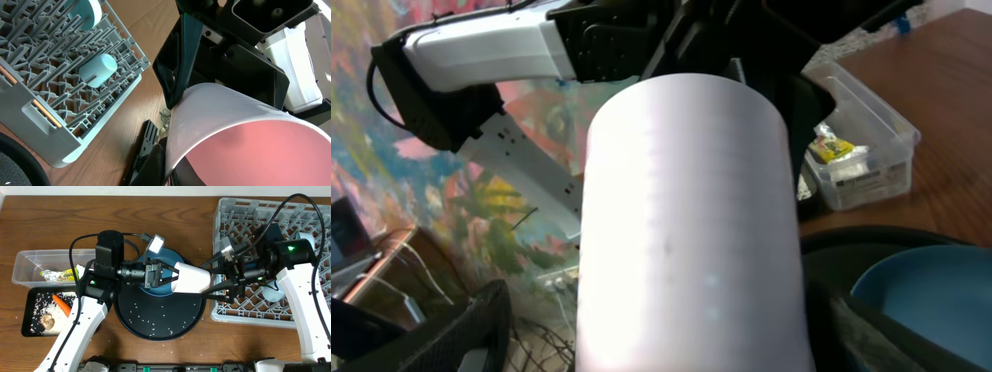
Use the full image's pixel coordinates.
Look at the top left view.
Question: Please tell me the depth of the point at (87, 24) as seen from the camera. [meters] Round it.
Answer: 0.52 m

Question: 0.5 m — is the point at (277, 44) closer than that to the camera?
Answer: yes

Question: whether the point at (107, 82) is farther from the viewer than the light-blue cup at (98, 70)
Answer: yes

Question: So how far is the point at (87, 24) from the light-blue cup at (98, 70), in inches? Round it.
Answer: 7 in

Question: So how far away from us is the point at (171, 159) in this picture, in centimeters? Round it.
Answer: 7 cm

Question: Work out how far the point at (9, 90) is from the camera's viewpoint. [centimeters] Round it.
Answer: 26 cm

